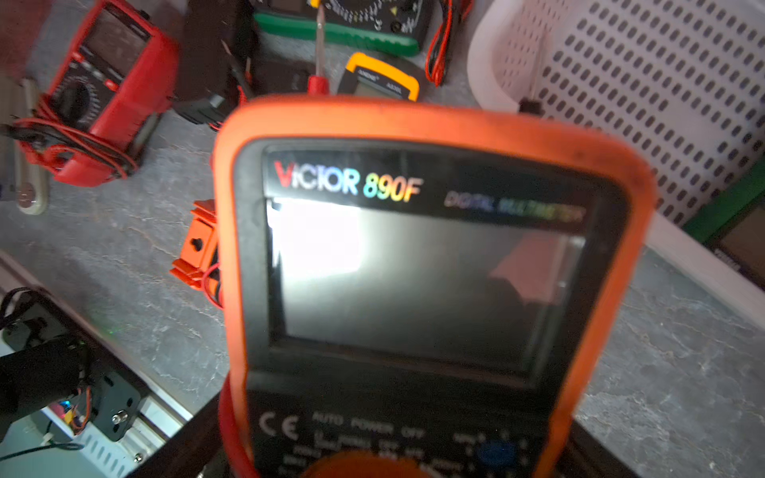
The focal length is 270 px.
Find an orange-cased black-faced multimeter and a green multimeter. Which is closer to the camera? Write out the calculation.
Orange-cased black-faced multimeter: pixel (431, 238), depth ≈ 5.2 cm
Green multimeter: pixel (383, 25), depth ≈ 24.4 cm
Compare the depths: 5.2 < 24.4
Closer to the camera: orange-cased black-faced multimeter
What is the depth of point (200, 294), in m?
0.304
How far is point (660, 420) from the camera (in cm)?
24.0
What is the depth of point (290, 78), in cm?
25.2
